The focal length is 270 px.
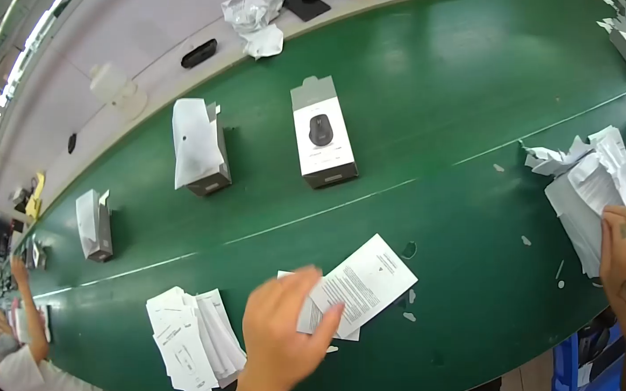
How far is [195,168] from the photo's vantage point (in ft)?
1.30

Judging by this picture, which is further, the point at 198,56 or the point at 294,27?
the point at 198,56

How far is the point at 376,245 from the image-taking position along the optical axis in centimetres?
33.4

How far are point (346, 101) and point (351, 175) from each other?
0.478 ft

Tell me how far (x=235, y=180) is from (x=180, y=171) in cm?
9.8

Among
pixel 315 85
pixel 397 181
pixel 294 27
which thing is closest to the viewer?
pixel 397 181

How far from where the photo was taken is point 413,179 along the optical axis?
349 mm

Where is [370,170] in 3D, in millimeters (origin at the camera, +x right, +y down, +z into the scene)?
(81, -35, 376)

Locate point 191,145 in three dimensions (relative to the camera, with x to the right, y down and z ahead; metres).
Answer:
(-0.192, -0.077, 0.394)

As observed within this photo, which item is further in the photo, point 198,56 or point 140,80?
point 140,80

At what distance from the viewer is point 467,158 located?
13.13 inches

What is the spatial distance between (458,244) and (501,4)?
581mm

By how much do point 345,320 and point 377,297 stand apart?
0.05 meters

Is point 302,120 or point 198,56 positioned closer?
point 302,120

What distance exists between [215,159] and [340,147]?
19.4cm

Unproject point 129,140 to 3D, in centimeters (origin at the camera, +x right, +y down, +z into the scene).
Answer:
(-49.2, -14.0, 59.7)

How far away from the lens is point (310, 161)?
35.5cm

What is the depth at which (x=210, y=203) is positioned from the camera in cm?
46.5

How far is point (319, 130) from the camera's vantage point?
1.212ft

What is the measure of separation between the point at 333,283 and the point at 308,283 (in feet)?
0.27

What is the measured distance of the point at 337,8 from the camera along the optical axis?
50.7cm

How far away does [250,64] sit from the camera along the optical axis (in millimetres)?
537

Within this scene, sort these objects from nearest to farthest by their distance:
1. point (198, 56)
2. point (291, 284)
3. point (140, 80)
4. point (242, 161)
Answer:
point (291, 284), point (242, 161), point (198, 56), point (140, 80)
